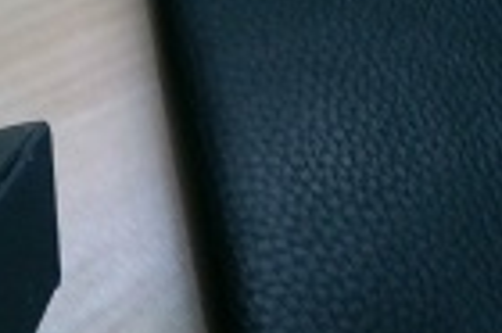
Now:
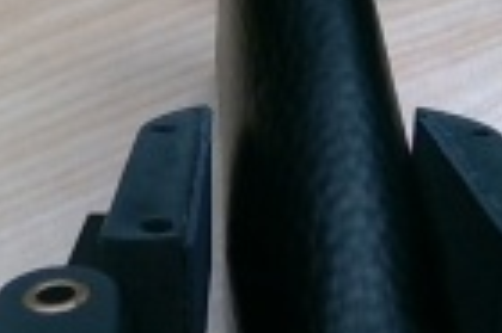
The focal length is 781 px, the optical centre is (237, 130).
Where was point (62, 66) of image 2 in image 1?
out of view
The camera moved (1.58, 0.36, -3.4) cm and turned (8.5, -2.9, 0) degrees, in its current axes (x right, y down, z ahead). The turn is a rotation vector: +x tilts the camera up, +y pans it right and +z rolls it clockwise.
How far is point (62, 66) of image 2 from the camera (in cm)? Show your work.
In image 1: out of view, so can't triangulate
Depth ≈ 23.3 cm
